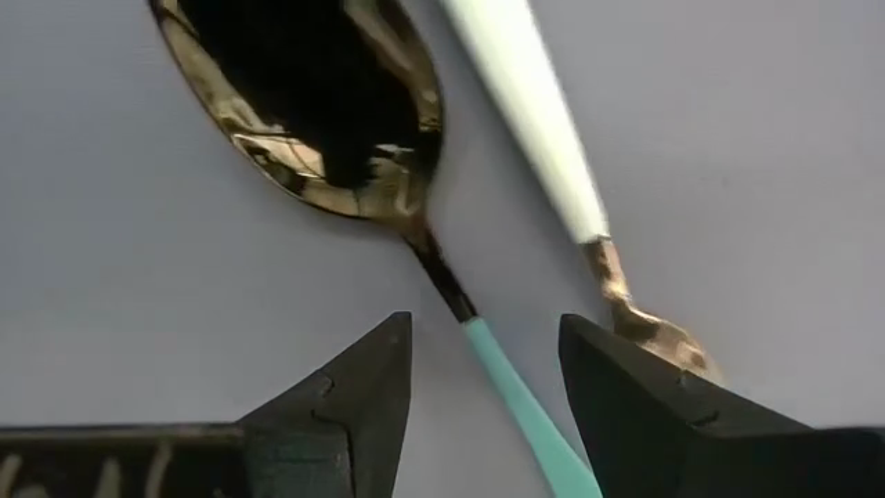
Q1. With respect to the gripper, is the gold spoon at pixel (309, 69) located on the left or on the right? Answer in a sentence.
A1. Compared with the jaws, the gold spoon at pixel (309, 69) is off to the left.

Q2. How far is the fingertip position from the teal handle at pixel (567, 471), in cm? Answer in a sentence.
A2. The straight-line distance between the gripper tips and the teal handle at pixel (567, 471) is 5.0 centimeters.

